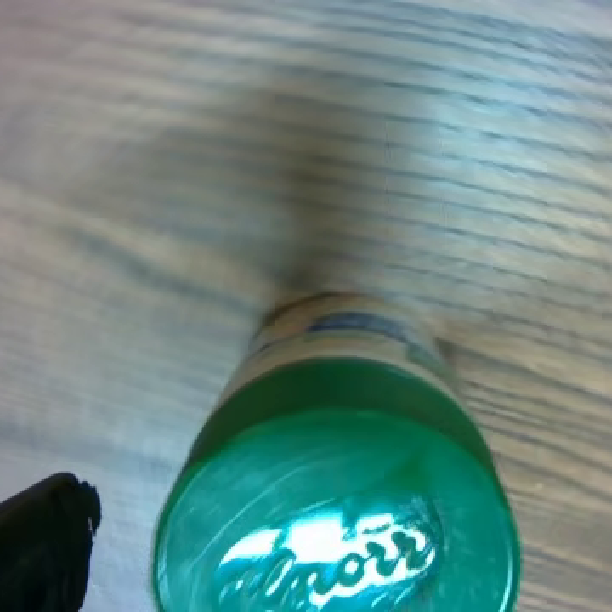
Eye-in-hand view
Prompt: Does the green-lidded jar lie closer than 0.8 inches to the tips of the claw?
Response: Yes

